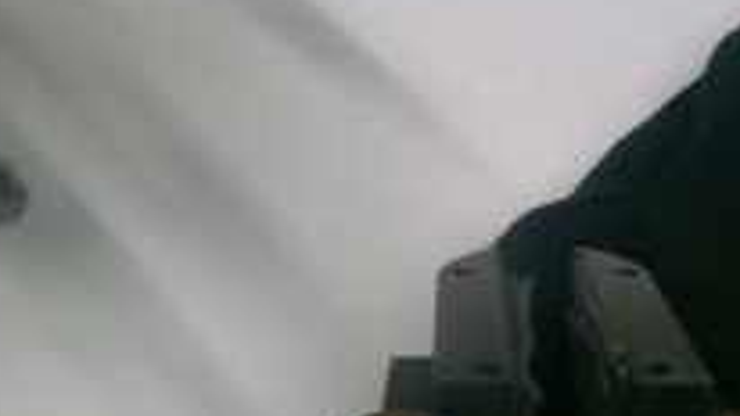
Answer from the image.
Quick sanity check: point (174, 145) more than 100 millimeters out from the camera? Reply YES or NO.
YES
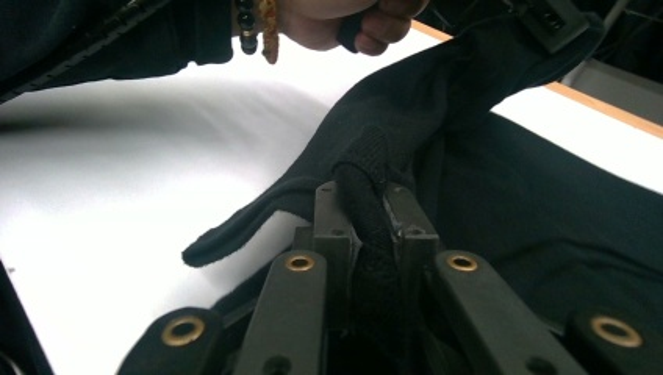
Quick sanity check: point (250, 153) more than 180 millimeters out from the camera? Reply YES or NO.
YES
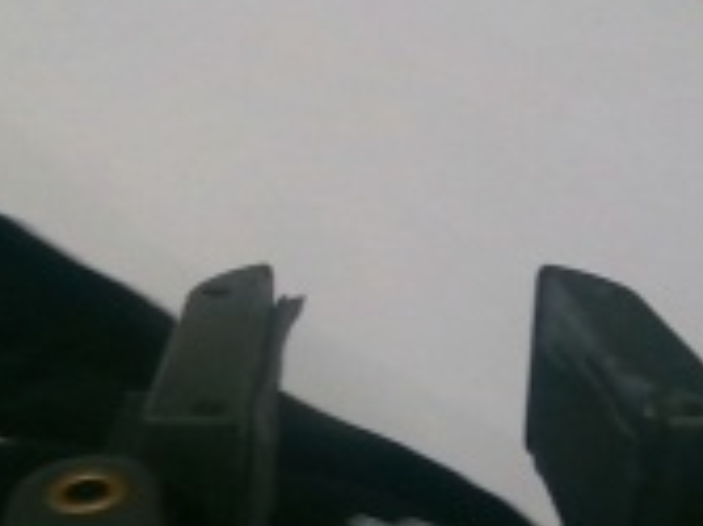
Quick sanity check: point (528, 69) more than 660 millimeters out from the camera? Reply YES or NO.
NO
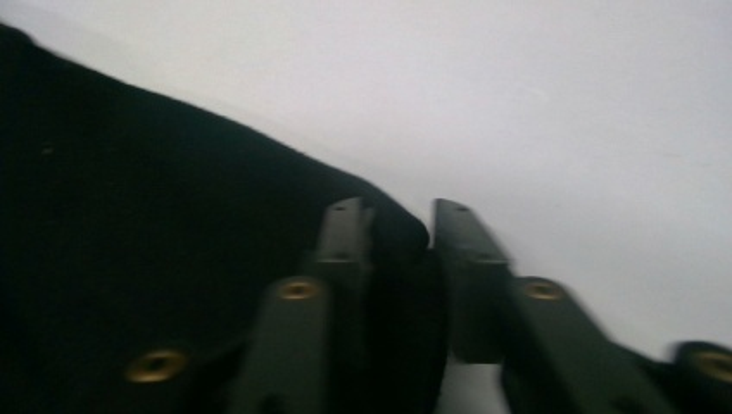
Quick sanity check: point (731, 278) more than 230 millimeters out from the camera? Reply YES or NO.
NO
